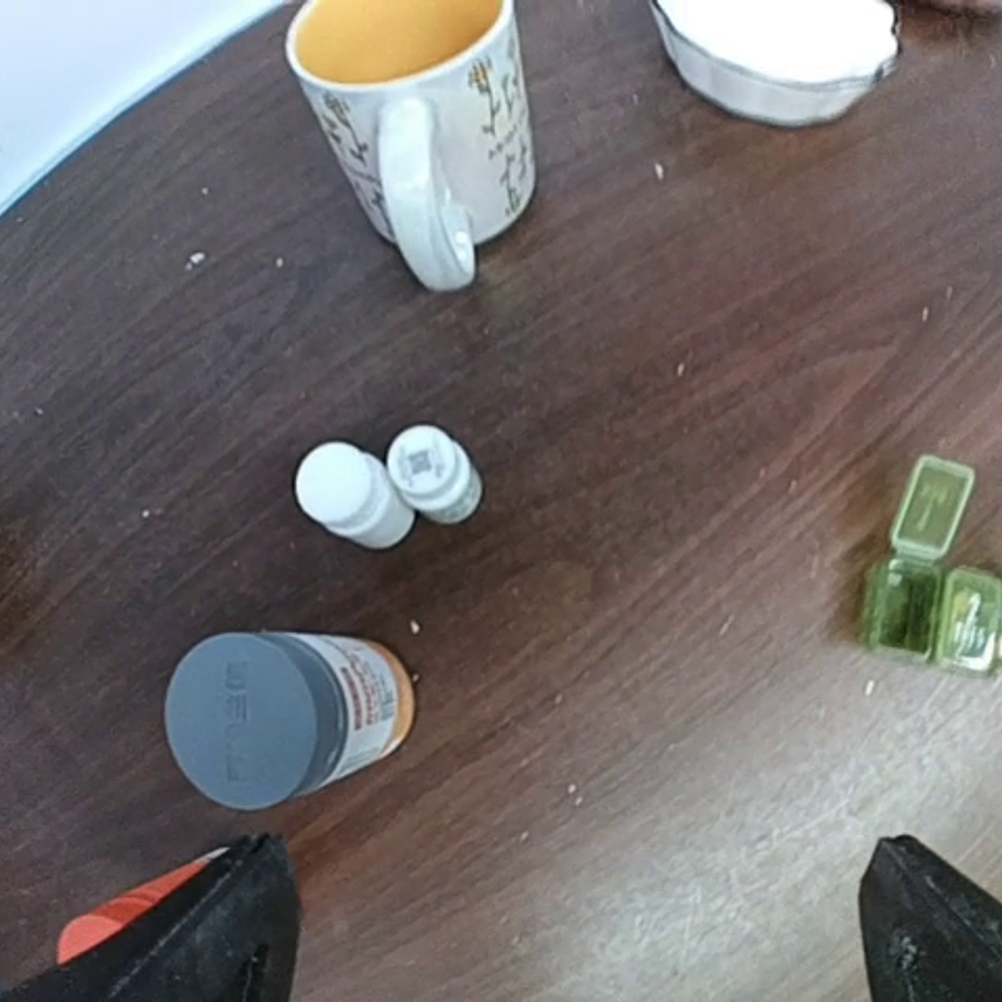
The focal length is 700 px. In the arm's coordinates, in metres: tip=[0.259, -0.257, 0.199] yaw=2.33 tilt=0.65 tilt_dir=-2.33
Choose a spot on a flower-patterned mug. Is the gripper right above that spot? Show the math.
Flower-patterned mug: at (420, 105)
Where the gripper would land: (596, 754)
Error right in the image ≈ -0.059 m
Error up in the image ≈ 0.219 m
Image right, in the arm's axes = (cos(yaw), sin(yaw)) = (cos(2.33), sin(2.33)) = (-0.688, 0.725)
Image up, in the arm's axes = (-sin(yaw), cos(yaw)) = (-0.725, -0.688)
Move = error right × image right + error up × image up = -0.059 × (-0.688, 0.725) + 0.219 × (-0.725, -0.688) = (-0.118, -0.193) m
New position = tip + move = (0.259, -0.257) + (-0.118, -0.193) = (0.141, -0.450) m
Length of the move = √((-0.118)² + (-0.193)²) = 0.226 m
Lined up (within 0.02 m)? 0.226 ≥ 0.02, so no
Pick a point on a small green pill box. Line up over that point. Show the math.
Small green pill box: at (904, 608)
Where the gripper would land: (596, 754)
Error right in the image ≈ 0.130 m
Error up in the image ≈ 0.057 m
Image right, in the arm's axes = (cos(yaw), sin(yaw)) = (cos(2.33), sin(2.33)) = (-0.688, 0.725)
Image up, in the arm's axes = (-sin(yaw), cos(yaw)) = (-0.725, -0.688)
Move = error right × image right + error up × image up = 0.130 × (-0.688, 0.725) + 0.057 × (-0.725, -0.688) = (-0.131, 0.055) m
New position = tip + move = (0.259, -0.257) + (-0.131, 0.055) = (0.128, -0.202) m
Length of the move = √((-0.131)² + 0.055²) = 0.142 m
Lined up to begin with (within 0.02 m)? 0.142 ≥ 0.02, so no
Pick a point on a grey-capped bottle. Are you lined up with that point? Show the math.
Grey-capped bottle: at (280, 714)
Where the gripper would land: (596, 754)
Error right in the image ≈ -0.086 m
Error up in the image ≈ 0.018 m
Image right, in the arm's axes = (cos(yaw), sin(yaw)) = (cos(2.33), sin(2.33)) = (-0.688, 0.725)
Image up, in the arm's axes = (-sin(yaw), cos(yaw)) = (-0.725, -0.688)
Move = error right × image right + error up × image up = -0.086 × (-0.688, 0.725) + 0.018 × (-0.725, -0.688) = (0.046, -0.075) m
New position = tip + move = (0.259, -0.257) + (0.046, -0.075) = (0.305, -0.332) m
Length of the move = √(0.046² + (-0.075)²) = 0.088 m
Lined up (within 0.02 m)? 0.088 ≥ 0.02, so no
